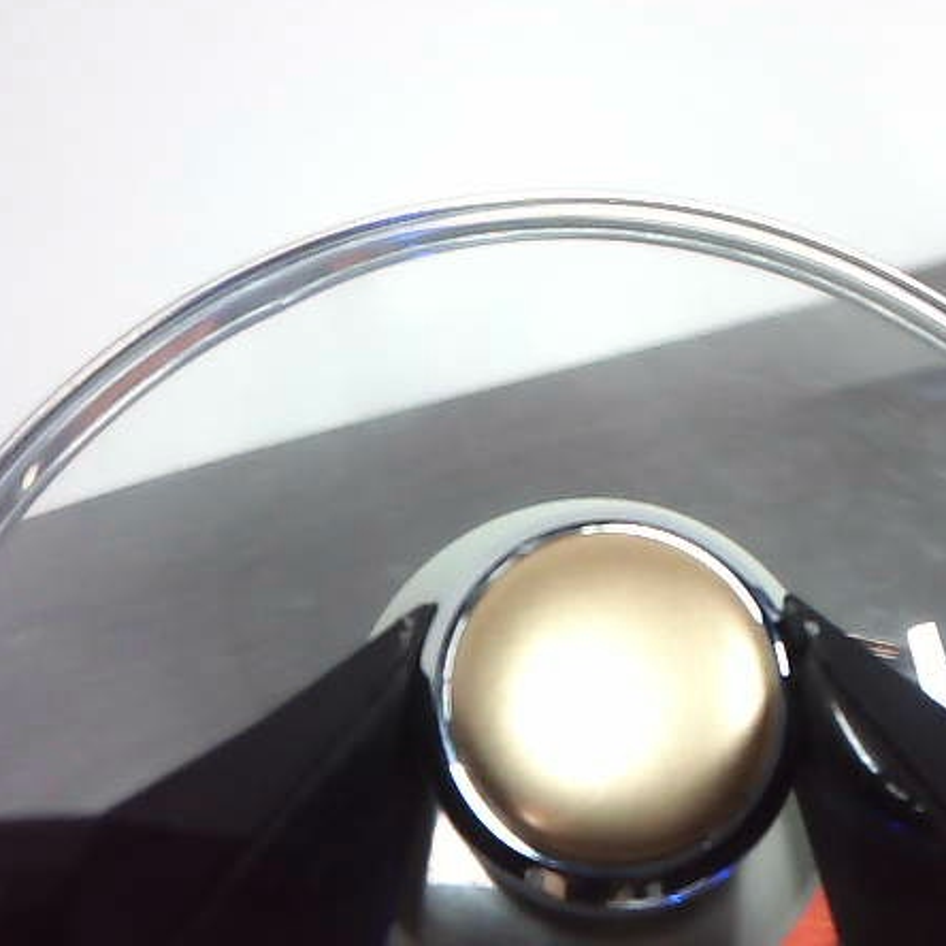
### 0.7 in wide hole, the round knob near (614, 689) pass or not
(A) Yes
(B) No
B

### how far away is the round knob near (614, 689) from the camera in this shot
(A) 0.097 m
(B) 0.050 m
A

